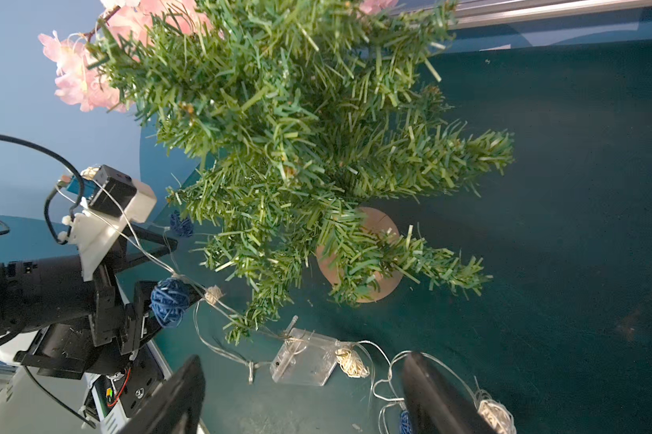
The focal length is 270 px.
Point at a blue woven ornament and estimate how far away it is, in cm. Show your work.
Location: (168, 293)
Opposite edges: (170, 278), (170, 327)
Size in the image = 327 - 278 = 49 px
Actual size ~ 4.8 cm
Depth = focal length * actual size / size in the image = 270 * 4.8 / 49 = 26.4 cm
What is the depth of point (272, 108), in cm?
14.4
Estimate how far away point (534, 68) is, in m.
0.418
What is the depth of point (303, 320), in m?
0.380
